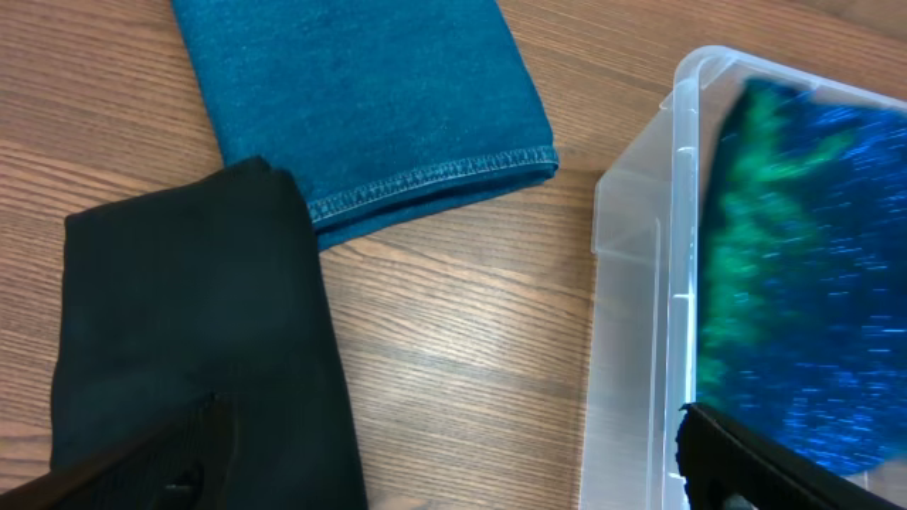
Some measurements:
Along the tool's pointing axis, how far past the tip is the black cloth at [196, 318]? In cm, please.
13.5 centimeters
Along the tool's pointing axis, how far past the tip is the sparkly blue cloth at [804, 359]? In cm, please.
17.2 centimeters
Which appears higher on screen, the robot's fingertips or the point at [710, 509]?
the robot's fingertips
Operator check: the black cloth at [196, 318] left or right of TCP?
left
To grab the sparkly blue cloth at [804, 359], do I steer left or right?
right
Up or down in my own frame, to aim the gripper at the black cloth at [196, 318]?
down
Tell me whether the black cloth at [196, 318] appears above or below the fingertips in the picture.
above
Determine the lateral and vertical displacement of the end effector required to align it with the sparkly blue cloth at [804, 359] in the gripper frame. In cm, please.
right by 23.3 centimeters and down by 12.2 centimeters
